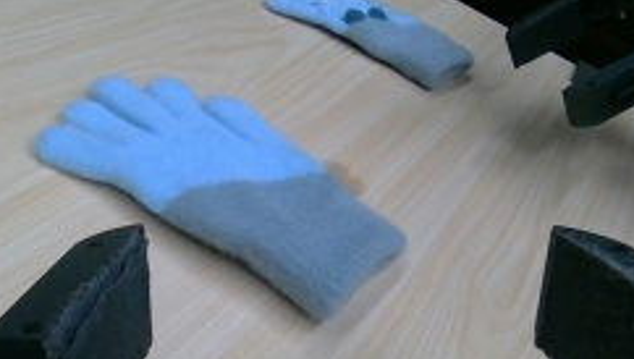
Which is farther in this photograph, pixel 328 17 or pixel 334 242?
pixel 328 17

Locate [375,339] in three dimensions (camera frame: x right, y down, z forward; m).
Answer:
(0.020, 0.053, 0.187)

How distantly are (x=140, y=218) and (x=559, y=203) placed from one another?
20.9 cm

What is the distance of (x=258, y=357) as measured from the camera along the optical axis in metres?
0.167

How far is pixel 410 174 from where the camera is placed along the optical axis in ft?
0.878

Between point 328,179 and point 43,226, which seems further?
point 328,179

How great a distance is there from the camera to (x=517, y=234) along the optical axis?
26.0 cm

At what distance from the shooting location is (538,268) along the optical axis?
0.245m

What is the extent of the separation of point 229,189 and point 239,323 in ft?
0.158

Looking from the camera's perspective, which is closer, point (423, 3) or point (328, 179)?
point (328, 179)

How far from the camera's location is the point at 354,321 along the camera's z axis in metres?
0.190

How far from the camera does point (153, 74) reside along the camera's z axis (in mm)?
262

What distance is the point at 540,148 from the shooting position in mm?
333

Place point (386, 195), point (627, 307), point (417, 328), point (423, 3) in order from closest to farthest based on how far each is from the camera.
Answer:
point (627, 307)
point (417, 328)
point (386, 195)
point (423, 3)

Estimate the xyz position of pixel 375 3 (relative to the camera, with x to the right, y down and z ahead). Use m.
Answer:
(0.038, -0.114, 0.384)

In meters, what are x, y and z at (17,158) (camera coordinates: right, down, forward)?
(-0.105, -0.007, 0.196)

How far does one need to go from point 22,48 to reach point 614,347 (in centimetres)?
24.9

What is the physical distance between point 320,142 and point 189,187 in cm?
8.4

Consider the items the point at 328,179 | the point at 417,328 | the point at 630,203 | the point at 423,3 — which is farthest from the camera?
the point at 423,3

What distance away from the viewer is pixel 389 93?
0.322 metres

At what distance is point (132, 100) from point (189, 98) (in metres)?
0.025

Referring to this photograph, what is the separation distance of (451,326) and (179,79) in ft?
0.533

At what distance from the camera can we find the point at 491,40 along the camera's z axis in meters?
0.439
